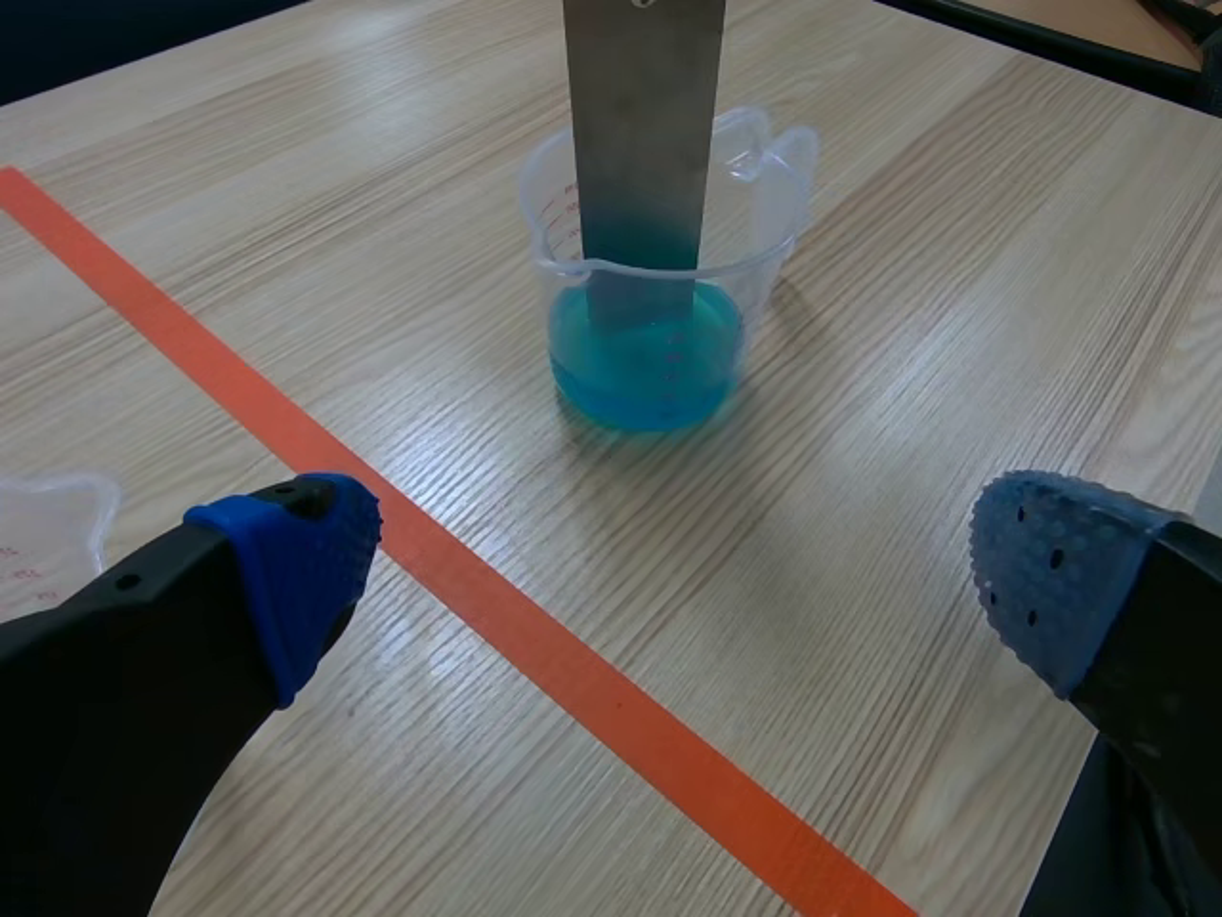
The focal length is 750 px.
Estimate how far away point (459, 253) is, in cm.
35.4
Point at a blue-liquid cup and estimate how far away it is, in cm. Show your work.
Pixel: (646, 344)
Edges: (542, 291), (784, 258)
Size in the image = √((784 - 542)² + (291 - 258)²) = 244 px
True size ≈ 8.0 cm
Depth = focal length × true size / size in the image = 750 × 8.0 / 244 = 24.6 cm
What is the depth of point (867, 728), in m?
0.23
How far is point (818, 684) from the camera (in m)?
0.23
